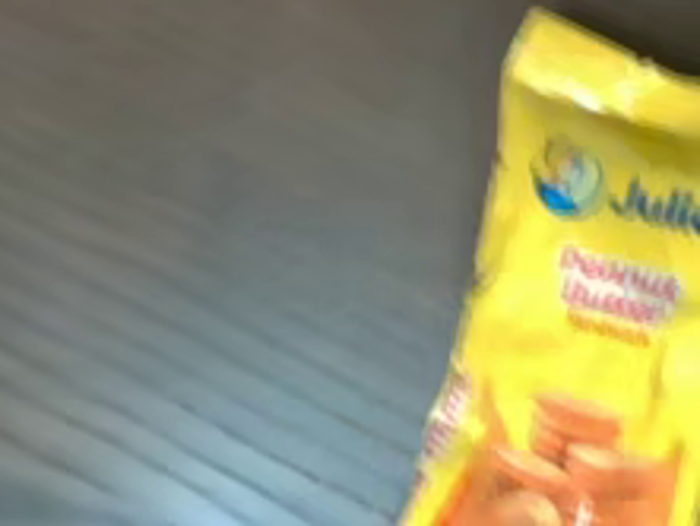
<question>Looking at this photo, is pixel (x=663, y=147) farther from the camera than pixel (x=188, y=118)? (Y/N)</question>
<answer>N</answer>
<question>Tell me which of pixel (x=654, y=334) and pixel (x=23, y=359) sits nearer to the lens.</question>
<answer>pixel (x=654, y=334)</answer>
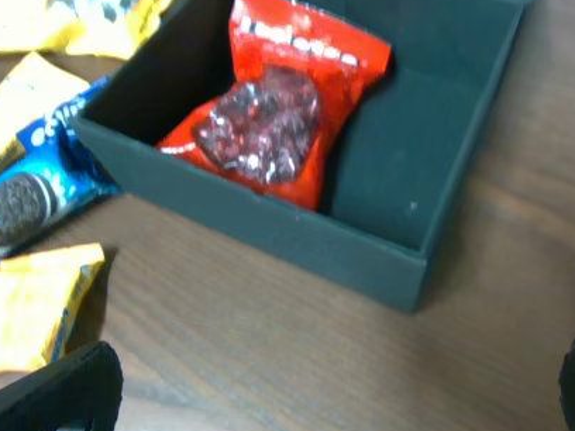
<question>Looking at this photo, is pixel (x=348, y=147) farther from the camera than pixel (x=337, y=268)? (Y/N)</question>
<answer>Y</answer>
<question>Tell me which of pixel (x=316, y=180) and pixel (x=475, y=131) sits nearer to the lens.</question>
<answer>pixel (x=475, y=131)</answer>
